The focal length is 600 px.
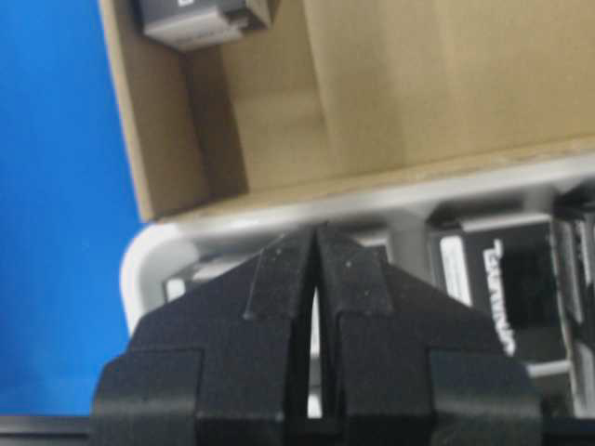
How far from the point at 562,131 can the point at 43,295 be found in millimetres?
286

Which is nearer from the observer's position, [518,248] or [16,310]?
[518,248]

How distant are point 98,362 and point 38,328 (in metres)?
0.04

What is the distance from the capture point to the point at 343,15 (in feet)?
0.97

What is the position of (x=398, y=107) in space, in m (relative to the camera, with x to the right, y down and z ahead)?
(0.051, -0.061, 0.298)

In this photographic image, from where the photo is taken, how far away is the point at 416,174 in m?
0.25

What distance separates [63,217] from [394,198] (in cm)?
18.5

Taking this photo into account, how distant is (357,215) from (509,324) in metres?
0.08

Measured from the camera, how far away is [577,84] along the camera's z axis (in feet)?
0.93

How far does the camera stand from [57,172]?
0.33 meters

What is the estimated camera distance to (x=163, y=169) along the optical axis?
26.9 centimetres

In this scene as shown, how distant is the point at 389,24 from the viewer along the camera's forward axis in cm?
29.3

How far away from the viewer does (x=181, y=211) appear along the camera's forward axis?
0.28 metres

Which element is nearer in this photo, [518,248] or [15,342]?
[518,248]

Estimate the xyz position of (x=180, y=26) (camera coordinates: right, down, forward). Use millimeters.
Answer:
(-50, -90, 265)

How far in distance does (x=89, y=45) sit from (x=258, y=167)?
4.31 inches

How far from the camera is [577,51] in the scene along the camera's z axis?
11.09 inches

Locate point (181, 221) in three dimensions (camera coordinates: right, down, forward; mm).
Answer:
(-49, -4, 262)

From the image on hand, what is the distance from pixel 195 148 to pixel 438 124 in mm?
123

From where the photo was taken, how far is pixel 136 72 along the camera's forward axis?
257 mm
